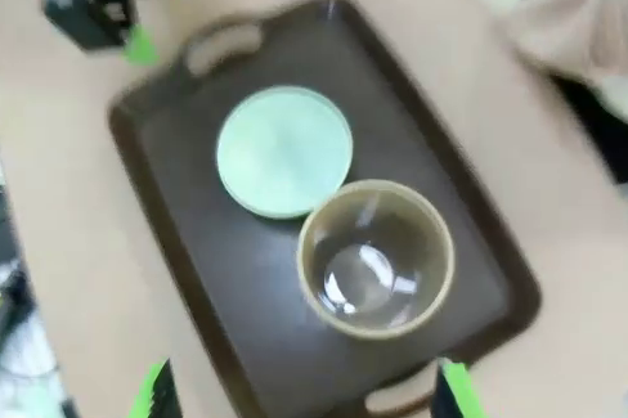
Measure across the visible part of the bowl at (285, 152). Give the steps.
True span ~ 11.6 cm
Edge pixels: (234, 199), (333, 101)
Span in the image = sqrt((333 - 234)**2 + (199 - 101)**2) = 139 px
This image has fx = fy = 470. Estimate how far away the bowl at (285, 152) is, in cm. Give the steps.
Depth = focal length * true span / span in the image = 470 * 11.6 / 139 = 39.2 cm
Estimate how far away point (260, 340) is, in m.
0.411
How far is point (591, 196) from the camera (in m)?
0.407
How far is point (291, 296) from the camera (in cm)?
41.5
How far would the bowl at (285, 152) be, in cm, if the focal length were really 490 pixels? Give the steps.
Depth = focal length * true span / span in the image = 490 * 11.6 / 139 = 40.9 cm
